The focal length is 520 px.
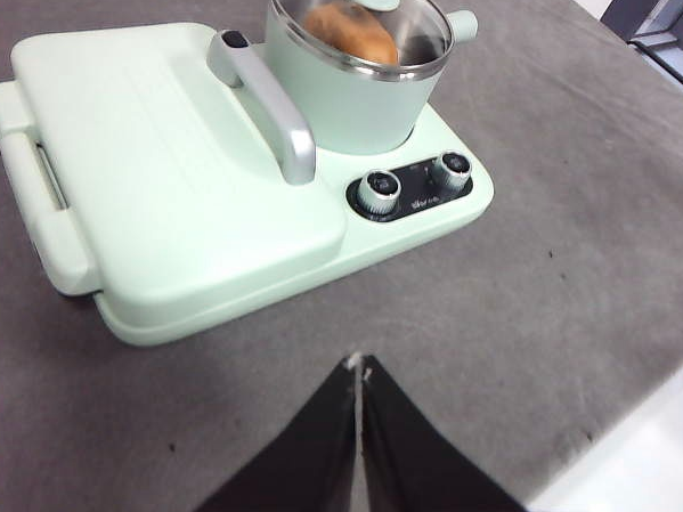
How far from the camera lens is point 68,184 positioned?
1.090ft

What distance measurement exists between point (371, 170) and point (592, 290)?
270 mm

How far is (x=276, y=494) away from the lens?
72 millimetres

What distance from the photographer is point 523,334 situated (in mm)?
463

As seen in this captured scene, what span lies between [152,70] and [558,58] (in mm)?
632

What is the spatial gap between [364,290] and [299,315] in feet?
0.209

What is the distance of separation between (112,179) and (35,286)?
4.25 inches

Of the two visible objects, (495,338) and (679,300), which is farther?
(679,300)

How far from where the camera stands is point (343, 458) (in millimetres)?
100

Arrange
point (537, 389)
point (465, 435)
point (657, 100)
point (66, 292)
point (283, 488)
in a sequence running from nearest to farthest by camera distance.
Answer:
point (283, 488) < point (66, 292) < point (465, 435) < point (537, 389) < point (657, 100)

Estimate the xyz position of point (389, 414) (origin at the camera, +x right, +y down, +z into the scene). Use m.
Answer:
(0.009, 0.028, 0.092)

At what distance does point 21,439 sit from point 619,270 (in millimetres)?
546

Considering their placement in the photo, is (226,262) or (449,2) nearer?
(226,262)

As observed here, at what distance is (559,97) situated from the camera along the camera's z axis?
0.720 m

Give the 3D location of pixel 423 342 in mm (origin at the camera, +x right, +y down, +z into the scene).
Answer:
(69, 73, 432)

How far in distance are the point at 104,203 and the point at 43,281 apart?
102 mm

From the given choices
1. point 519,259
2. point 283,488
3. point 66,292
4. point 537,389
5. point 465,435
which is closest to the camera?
point 283,488

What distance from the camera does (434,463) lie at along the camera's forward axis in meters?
0.077

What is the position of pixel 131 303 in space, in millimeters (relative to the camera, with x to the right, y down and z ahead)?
(-120, 27, 303)

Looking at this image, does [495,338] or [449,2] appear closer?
[495,338]

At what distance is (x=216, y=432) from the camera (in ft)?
1.153

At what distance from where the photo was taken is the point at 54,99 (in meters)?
0.366

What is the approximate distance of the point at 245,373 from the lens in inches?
14.94
